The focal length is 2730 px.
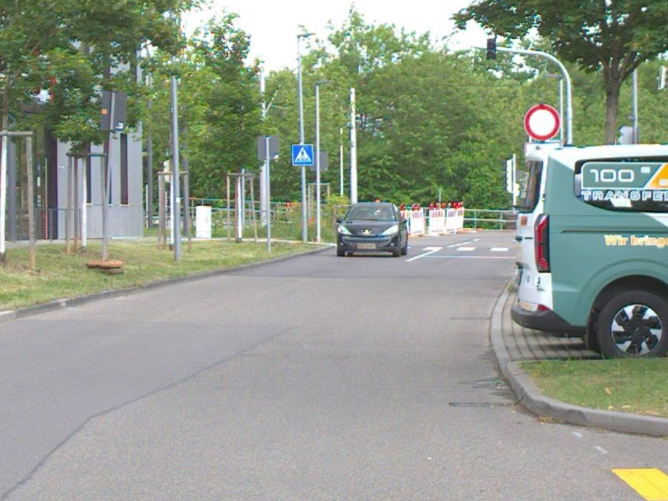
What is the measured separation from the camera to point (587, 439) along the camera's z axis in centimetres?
1713

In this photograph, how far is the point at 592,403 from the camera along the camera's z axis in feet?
63.1

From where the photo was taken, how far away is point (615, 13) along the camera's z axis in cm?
4419

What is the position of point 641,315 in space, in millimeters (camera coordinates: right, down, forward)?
(2687, 568, 24114)

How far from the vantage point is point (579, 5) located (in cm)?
4419

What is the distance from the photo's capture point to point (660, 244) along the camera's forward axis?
950 inches

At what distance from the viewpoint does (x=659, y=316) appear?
2416 cm

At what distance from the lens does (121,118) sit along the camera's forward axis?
50894mm

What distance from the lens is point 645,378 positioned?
22059 millimetres

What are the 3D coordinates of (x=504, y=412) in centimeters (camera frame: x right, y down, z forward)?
(124, 117, 2002)

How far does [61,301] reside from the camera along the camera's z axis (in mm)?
34467
